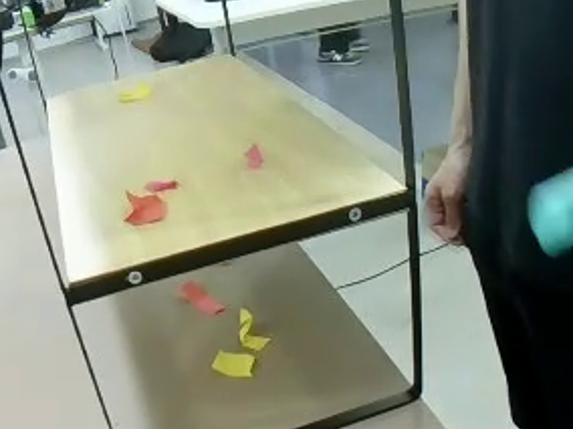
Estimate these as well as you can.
Nearer to camera: the point at (469, 427), or the point at (222, 313)?
=> point at (222, 313)
Can you estimate how far the point at (261, 232) is from the point at (337, 210), in inches?
=> 1.6
Which sits further from the lens, the point at (531, 45) or the point at (261, 232)?
=> point at (531, 45)
how far apart the point at (527, 63) and the point at (531, 45)
Give it in inches.
=> 0.6
